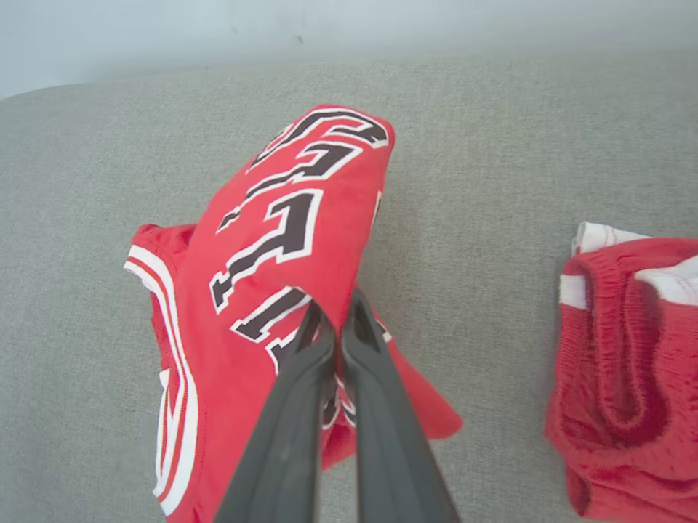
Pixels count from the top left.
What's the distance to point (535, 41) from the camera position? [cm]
Approx. 40.6 cm
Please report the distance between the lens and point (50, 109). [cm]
Approx. 41.5 cm
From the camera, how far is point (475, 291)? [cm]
Approx. 22.0 cm
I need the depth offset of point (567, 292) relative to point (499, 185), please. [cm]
Approx. -4.7 cm
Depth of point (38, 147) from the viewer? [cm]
Approx. 38.9 cm
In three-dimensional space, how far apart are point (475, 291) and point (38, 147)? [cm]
Approx. 47.8 cm
